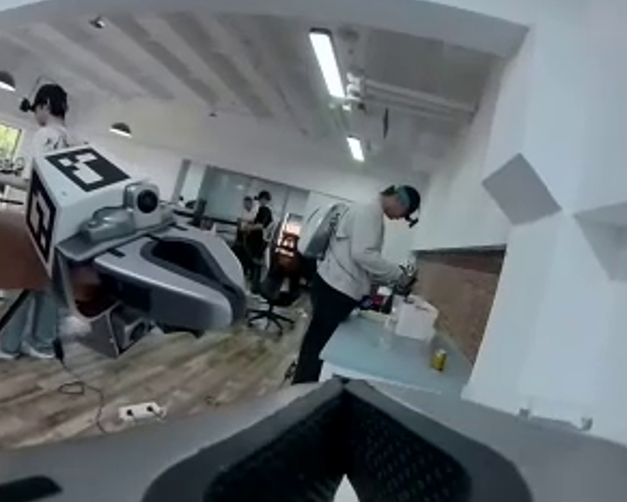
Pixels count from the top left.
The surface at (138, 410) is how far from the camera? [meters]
1.84 metres

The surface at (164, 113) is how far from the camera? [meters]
4.94 metres

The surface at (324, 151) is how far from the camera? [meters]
4.64 metres

